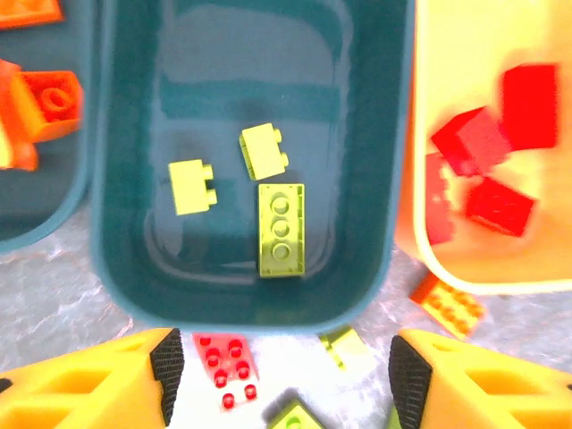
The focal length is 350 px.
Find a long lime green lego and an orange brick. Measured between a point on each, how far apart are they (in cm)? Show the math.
Long lime green lego: pixel (281, 201), depth ≈ 24.6 cm
Orange brick: pixel (451, 307), depth ≈ 26.8 cm
Gap across the image ≈ 15.4 cm
Depth gap = 26.8 − 24.6 = 2.2 cm
Straight-line distance = √(gap across the image² + depth gap²) = √(15.4² + 2.2²) = 15.6 cm
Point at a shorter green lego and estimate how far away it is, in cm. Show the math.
Position in the image: (342, 343)
Opposite edges: (335, 360), (362, 340)
Apparent size = √((362 − 335)² + (360 − 340)²) = 34 px
Actual size ≈ 2.4 cm
Depth = focal length × actual size ÷ apparent size = 350 × 2.4 ÷ 34 = 24.7 cm
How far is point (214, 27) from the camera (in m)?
0.240
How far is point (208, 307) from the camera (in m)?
0.211
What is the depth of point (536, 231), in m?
0.286
